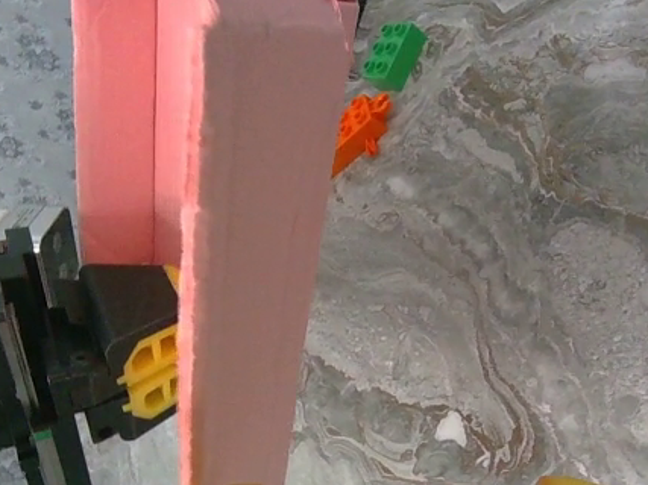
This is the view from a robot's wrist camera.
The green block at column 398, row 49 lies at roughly 45 cm from the camera.
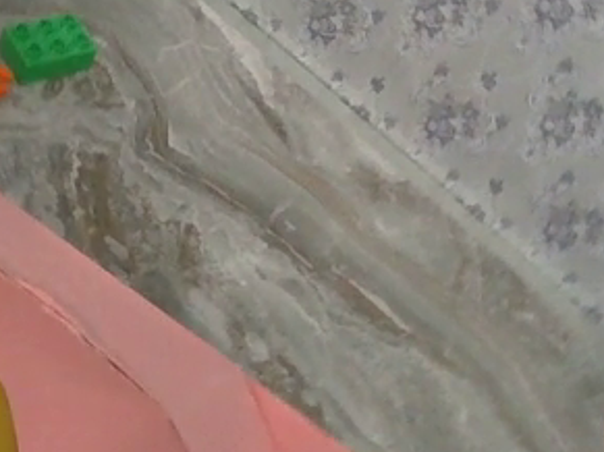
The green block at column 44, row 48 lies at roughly 48 cm from the camera.
